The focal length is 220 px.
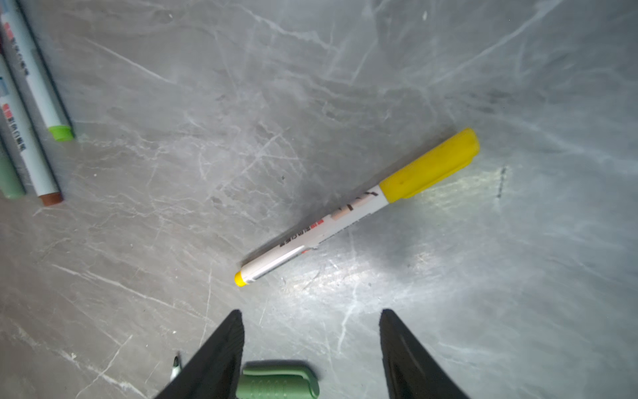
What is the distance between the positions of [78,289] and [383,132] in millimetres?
271

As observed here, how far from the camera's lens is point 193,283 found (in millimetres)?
159

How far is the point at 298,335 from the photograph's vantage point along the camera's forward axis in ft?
0.480

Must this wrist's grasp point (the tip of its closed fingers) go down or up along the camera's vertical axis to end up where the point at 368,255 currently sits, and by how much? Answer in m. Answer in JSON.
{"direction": "up", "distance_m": 0.019}

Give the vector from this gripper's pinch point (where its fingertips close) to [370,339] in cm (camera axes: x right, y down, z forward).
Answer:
(3.5, 3.1, 3.9)

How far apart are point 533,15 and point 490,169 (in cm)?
5.7

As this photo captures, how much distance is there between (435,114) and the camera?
0.334 feet

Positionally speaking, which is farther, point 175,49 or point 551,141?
point 175,49

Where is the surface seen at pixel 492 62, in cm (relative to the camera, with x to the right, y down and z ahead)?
(7.5, -5.1, 9.3)

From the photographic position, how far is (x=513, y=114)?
3.73 inches

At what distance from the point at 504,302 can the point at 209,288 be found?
0.571 ft

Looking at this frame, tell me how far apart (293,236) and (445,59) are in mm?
110

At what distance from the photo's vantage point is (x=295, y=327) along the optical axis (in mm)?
146

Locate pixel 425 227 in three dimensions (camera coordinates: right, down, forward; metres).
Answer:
(0.058, 0.016, 0.113)

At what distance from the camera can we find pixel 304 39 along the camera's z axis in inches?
4.27

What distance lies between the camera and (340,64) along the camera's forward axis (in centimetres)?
10.7

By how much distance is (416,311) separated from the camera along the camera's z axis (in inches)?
4.86

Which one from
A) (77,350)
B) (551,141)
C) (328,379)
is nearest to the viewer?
(551,141)

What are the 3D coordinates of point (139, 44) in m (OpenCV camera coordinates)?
(-0.100, -0.081, 0.130)

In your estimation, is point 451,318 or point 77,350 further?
point 77,350

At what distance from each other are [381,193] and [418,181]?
17 millimetres

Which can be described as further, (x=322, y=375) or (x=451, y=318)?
(x=322, y=375)

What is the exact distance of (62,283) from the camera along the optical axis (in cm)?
19.6

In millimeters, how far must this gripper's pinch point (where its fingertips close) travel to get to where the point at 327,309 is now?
45

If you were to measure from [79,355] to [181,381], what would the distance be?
0.850 ft

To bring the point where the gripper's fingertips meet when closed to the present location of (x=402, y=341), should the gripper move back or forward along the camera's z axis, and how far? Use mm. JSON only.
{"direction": "back", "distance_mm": 21}

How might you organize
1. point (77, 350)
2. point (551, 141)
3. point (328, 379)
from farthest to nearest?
point (77, 350)
point (328, 379)
point (551, 141)
